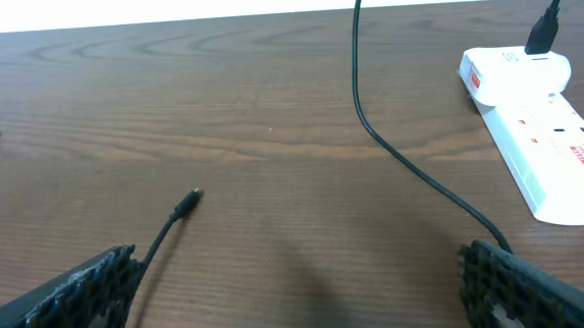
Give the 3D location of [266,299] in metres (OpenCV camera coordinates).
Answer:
(-0.016, 0.084, 0.206)

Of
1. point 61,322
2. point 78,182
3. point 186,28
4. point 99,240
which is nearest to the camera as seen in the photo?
point 61,322

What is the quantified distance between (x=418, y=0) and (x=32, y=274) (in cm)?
58.1

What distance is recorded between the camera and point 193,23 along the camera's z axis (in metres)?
0.550

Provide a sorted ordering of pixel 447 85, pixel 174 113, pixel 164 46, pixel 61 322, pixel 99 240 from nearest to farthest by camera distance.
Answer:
pixel 61 322, pixel 99 240, pixel 447 85, pixel 174 113, pixel 164 46

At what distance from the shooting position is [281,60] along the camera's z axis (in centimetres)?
42.1

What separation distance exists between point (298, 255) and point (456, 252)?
4.03 inches

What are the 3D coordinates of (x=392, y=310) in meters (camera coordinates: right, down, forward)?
(0.058, 0.085, 0.193)

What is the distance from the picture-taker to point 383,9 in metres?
0.498

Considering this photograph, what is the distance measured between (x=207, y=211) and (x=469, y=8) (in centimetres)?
46.2

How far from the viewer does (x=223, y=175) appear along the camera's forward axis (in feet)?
0.943

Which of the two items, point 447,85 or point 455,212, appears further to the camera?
point 447,85

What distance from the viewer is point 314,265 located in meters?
0.218

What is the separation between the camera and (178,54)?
0.471 m

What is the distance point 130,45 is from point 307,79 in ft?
1.039

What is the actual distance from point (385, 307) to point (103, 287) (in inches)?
6.39

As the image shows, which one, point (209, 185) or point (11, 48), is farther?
point (11, 48)

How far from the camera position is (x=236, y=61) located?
43.5 centimetres

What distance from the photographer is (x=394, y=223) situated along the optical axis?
234mm

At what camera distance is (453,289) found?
0.197 meters

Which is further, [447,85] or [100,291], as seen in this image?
[447,85]

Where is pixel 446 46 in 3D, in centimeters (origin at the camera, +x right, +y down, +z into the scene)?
(18.9, -14.3, 39.7)
